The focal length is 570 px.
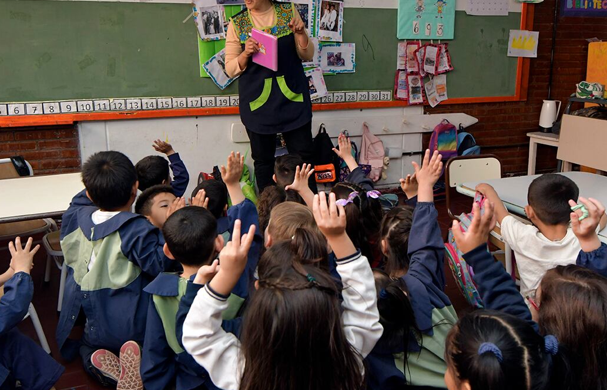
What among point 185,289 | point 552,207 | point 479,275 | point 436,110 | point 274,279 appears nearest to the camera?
point 274,279

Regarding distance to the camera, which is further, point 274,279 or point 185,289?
point 185,289

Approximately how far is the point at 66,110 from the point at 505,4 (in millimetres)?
3961

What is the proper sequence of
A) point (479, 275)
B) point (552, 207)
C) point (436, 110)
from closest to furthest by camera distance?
point (479, 275) → point (552, 207) → point (436, 110)

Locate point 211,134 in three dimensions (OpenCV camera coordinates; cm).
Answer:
(-74, -49, 459)

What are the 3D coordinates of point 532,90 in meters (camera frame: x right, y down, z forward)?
(2.27, -1.04, 5.69)

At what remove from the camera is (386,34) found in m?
4.97

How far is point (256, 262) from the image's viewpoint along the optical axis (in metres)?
2.16

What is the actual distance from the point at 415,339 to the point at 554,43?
4.88 meters

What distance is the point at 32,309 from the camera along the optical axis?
89.8 inches

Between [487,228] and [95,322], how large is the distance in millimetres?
1566

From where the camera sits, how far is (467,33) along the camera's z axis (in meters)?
5.26

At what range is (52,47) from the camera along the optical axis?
3.99 metres

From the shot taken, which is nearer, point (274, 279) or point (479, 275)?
point (274, 279)

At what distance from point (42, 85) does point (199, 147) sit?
4.03 ft

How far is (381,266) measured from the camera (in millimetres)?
2610

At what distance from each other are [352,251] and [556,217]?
111 centimetres

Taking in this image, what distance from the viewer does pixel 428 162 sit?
2000 millimetres

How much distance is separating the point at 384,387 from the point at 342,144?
1.35 m

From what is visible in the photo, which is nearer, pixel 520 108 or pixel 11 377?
pixel 11 377

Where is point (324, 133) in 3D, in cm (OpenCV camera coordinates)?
(17, -50, 465)

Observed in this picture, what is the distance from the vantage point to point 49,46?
13.1 feet

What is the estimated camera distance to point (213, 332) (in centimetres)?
139
